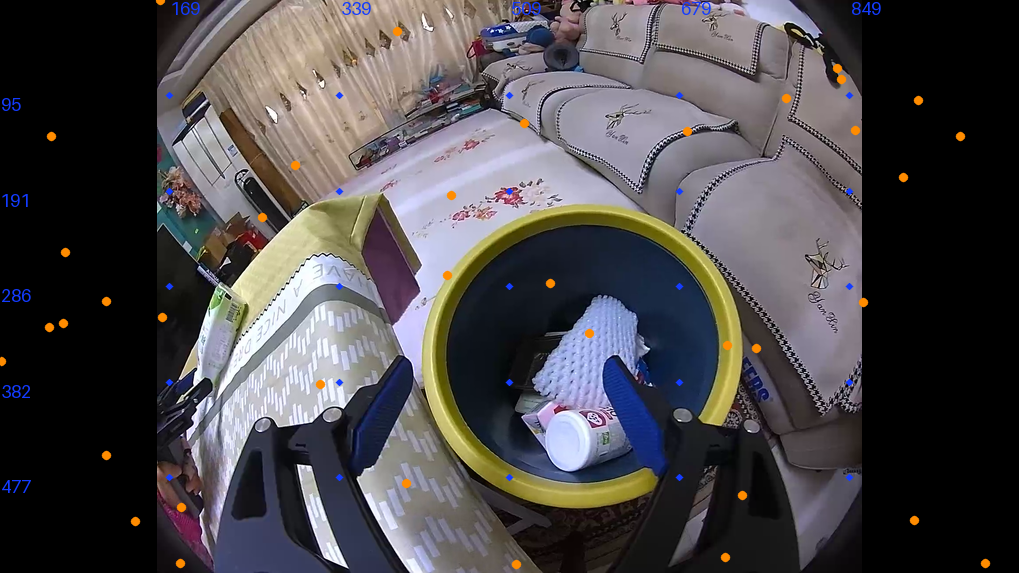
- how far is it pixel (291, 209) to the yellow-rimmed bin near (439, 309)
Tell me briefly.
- Just about 2.708 meters.
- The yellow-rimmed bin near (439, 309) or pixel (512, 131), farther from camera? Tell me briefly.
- That's pixel (512, 131).
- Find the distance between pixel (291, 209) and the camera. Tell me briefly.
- Its depth is about 1.884 meters.
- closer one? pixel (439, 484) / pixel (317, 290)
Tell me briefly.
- Pixel (439, 484), by the look of it.
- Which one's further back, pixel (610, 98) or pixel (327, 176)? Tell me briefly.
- Pixel (327, 176), it's more distant.
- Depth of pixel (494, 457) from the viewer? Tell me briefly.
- 0.145 meters from the camera.
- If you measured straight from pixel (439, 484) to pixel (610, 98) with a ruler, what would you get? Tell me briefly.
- About 1.209 meters.
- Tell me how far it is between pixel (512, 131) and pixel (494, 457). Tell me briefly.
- Approximately 1.722 meters.
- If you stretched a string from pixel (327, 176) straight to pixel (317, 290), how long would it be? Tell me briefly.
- It's about 2.733 meters.
